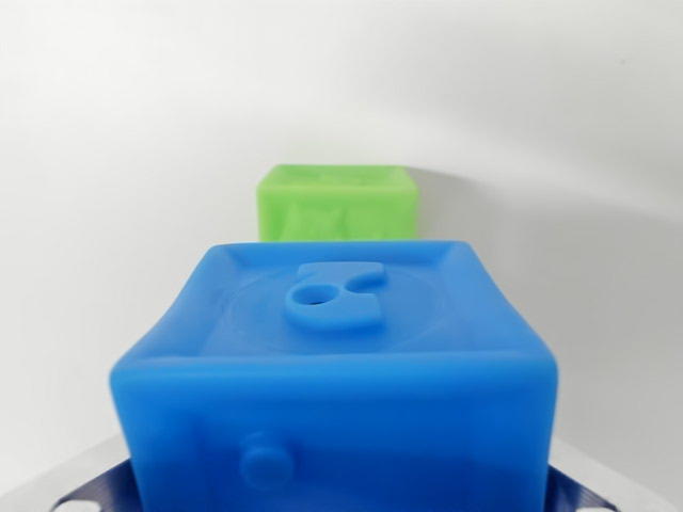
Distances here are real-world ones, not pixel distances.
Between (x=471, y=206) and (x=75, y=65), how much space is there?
0.167 metres

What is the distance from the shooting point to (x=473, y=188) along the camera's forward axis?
225 mm

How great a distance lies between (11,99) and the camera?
0.704ft

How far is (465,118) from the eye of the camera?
217 mm

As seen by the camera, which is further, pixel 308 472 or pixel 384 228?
pixel 384 228

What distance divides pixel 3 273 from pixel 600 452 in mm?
284

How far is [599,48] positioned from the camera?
210 millimetres

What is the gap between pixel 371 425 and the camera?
0.073 m

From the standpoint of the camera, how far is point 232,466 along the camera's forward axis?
0.076 m

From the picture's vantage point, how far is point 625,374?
9.79 inches

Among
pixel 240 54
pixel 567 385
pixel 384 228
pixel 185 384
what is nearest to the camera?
pixel 185 384

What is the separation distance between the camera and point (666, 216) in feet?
0.748

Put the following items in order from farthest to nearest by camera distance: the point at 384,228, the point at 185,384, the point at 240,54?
the point at 240,54 → the point at 384,228 → the point at 185,384

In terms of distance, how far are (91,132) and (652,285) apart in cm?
24.4

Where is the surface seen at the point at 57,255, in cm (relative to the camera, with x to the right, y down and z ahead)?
(-12.5, -0.1, 23.3)

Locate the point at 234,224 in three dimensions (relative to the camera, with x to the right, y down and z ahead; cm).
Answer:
(-4.9, -1.4, 22.9)

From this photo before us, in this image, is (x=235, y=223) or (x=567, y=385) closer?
(x=235, y=223)

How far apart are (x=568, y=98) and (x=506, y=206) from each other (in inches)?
1.88

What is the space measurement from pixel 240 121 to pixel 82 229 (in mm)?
82

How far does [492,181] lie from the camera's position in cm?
22.4

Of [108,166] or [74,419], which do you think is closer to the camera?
[108,166]

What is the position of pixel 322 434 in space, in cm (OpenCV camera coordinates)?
(-0.4, 2.4, 7.4)
